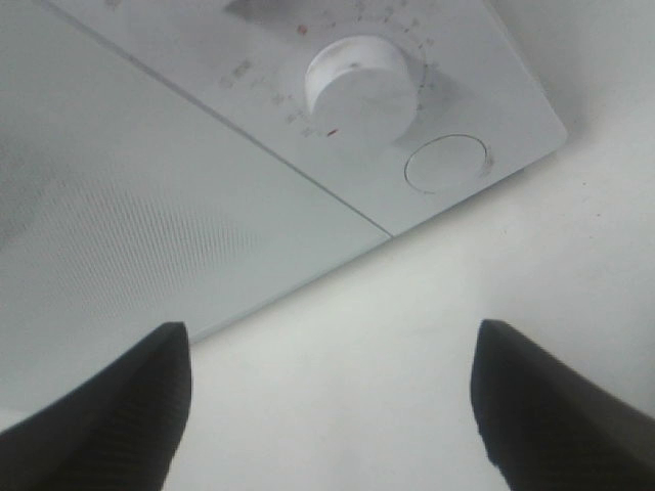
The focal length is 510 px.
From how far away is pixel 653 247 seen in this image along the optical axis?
0.198 meters

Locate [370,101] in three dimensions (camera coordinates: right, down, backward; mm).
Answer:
(14, -40, -166)

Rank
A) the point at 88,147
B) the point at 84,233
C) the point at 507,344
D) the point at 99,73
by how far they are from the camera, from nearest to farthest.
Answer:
the point at 507,344 < the point at 99,73 < the point at 88,147 < the point at 84,233

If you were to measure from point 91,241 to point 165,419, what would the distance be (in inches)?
6.07

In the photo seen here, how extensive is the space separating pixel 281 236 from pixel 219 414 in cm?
13.2

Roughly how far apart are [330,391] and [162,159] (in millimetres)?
146

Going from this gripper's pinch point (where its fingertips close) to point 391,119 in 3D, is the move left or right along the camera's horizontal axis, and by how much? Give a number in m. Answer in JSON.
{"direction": "right", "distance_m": 0.021}

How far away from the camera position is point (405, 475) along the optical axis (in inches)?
8.72

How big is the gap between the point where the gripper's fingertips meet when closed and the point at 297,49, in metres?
0.100

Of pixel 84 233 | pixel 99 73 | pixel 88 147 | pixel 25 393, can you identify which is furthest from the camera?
pixel 25 393

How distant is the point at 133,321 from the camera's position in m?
0.296

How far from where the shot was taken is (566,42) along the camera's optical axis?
0.264 metres

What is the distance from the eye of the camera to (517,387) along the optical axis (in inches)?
3.78

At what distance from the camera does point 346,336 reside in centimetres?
27.5

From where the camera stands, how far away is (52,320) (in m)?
0.285

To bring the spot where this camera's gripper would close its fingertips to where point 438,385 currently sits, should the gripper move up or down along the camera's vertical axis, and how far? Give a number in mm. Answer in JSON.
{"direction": "down", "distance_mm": 40}

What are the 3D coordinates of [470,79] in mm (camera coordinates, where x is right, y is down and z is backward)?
(51, -53, -185)

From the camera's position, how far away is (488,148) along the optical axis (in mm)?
214

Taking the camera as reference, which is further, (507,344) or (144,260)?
(144,260)

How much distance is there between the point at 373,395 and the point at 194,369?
14.7 cm

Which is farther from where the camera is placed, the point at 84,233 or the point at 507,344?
the point at 84,233

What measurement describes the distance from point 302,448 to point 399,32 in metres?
0.203

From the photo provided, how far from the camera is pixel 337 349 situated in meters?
0.274

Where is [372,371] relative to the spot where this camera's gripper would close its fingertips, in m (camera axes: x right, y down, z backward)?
(0.022, 0.042, -0.134)

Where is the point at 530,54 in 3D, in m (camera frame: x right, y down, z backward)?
(0.108, -0.091, -0.275)

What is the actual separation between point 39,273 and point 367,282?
0.164m

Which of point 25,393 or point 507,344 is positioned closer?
point 507,344
